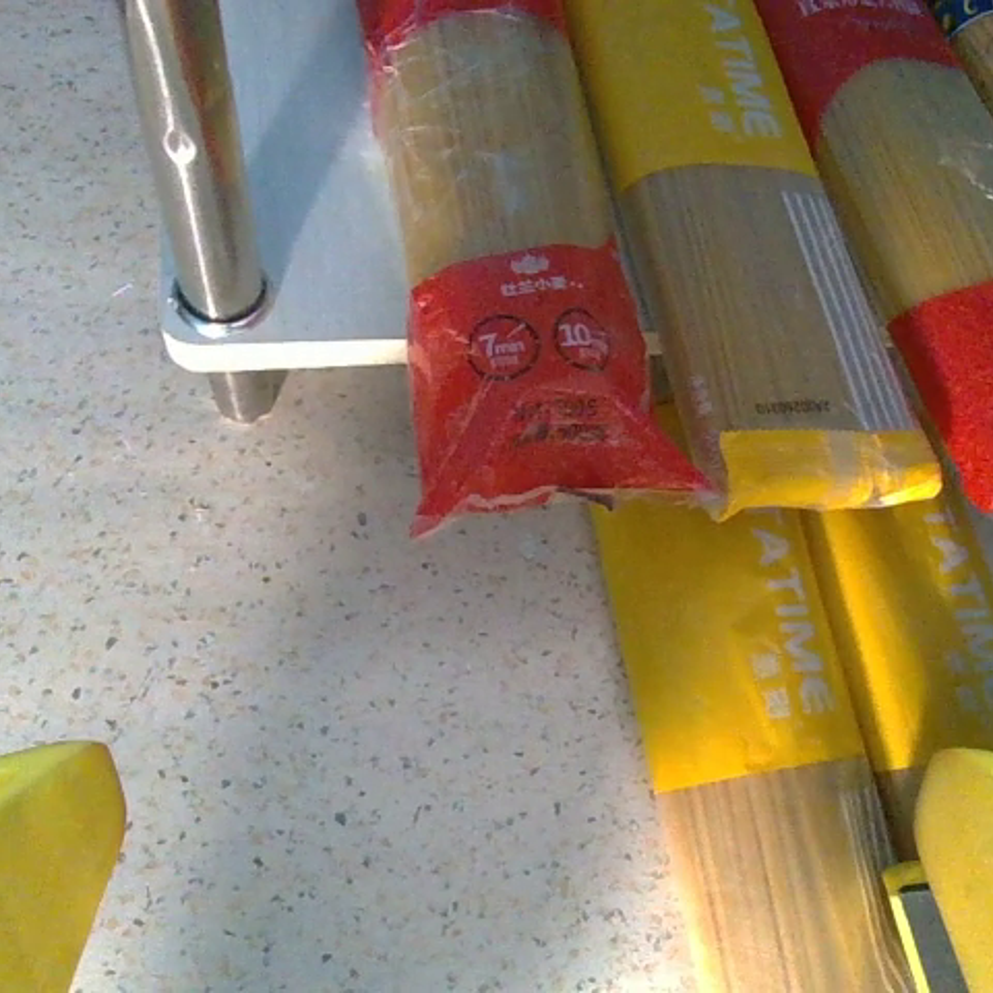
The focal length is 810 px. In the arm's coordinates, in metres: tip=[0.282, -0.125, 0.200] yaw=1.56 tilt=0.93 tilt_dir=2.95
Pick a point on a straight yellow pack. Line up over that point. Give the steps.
Straight yellow pack: at (797, 414)
Spot straight below the gripper: (383, 842)
Offset right in the picture ≈ 0.112 m
Offset up in the picture ≈ 0.121 m
Picture right, in the arm's axes = (cos(yaw), sin(yaw)) = (cos(1.56), sin(1.56)) = (0.011, 1.000)
Picture up, in the arm's axes = (-sin(yaw), cos(yaw)) = (-1.000, 0.011)
Move = offset right × picture right + offset up × picture up = 0.112 × (0.011, 1.000) + 0.121 × (-1.000, 0.011) = (-0.120, 0.113) m
Target = tip + move = (0.282, -0.125) + (-0.120, 0.113) = (0.162, -0.012) m
Distance to move = √((-0.120)² + 0.113²) = 0.165 m
Already lined up (within 0.02 m)? 0.165 ≥ 0.02, so no
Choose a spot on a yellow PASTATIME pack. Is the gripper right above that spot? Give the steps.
Yellow PASTATIME pack: at (681, 77)
Spot straight below the gripper: (383, 842)
Offset right in the picture ≈ 0.085 m
Offset up in the picture ≈ 0.263 m
Picture right, in the arm's axes = (cos(yaw), sin(yaw)) = (cos(1.56), sin(1.56)) = (0.011, 1.000)
Picture up, in the arm's axes = (-sin(yaw), cos(yaw)) = (-1.000, 0.011)
Move = offset right × picture right + offset up × picture up = 0.085 × (0.011, 1.000) + 0.263 × (-1.000, 0.011) = (-0.262, 0.088) m
Target = tip + move = (0.282, -0.125) + (-0.262, 0.088) = (0.020, -0.037) m
Distance to move = √((-0.262)² + 0.088²) = 0.276 m
Lined up (within 0.02 m)? 0.276 ≥ 0.02, so no
